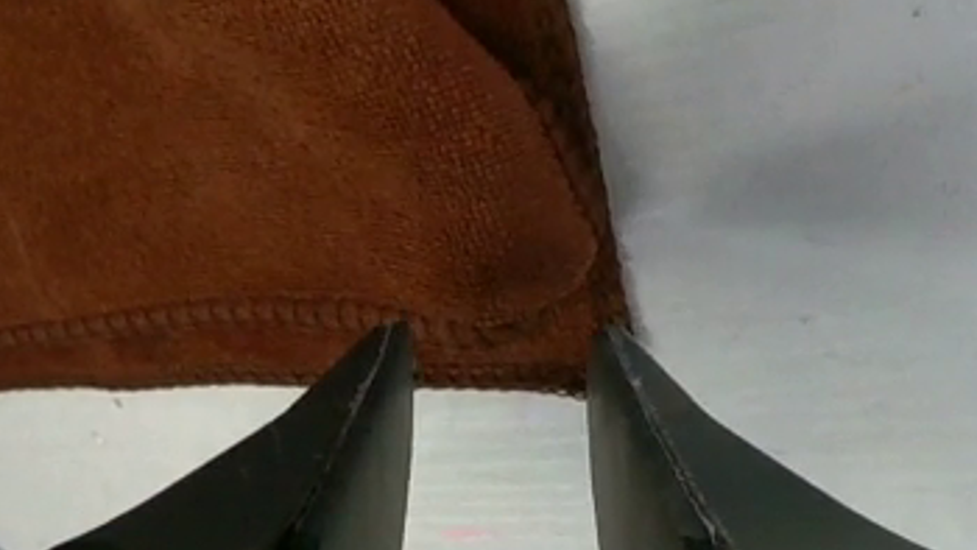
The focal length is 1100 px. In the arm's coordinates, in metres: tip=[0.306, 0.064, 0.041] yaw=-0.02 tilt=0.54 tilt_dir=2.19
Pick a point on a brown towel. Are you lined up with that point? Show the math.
Brown towel: pixel (79, 6)
Where the gripper would land: (556, 264)
Gap right in the image: about -0.083 m
Gap up in the image: about 0.034 m
Image right, in the arm's axes = (cos(yaw), sin(yaw)) = (cos(-0.02), sin(-0.02)) = (1.000, -0.020)
Image up, in the arm's axes = (-sin(yaw), cos(yaw)) = (0.020, 1.000)
Move = gap right * image right + gap up * image up = -0.083 * (1.000, -0.020) + 0.034 * (0.020, 1.000) = (-0.082, 0.036) m
Goal = tip + move = (0.306, 0.064) + (-0.082, 0.036) = (0.224, 0.100) m
Distance to move = sqrt((-0.082)^2 + 0.036^2) = 0.090 m
Lined up (within 0.02 m)? 0.090 >= 0.02, so no
